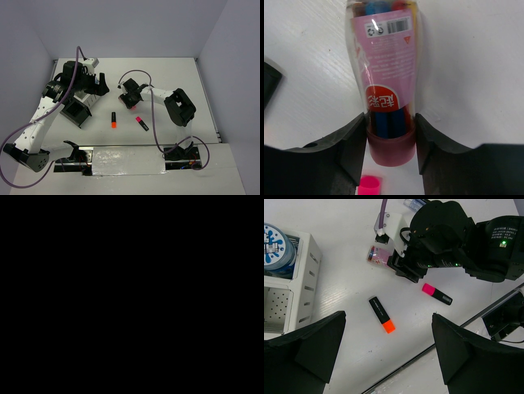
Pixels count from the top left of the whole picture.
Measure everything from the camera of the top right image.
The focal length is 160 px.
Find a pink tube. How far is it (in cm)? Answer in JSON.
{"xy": [385, 61], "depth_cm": 9.3}
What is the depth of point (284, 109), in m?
0.158
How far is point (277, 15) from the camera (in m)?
0.124
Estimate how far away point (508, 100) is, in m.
0.143
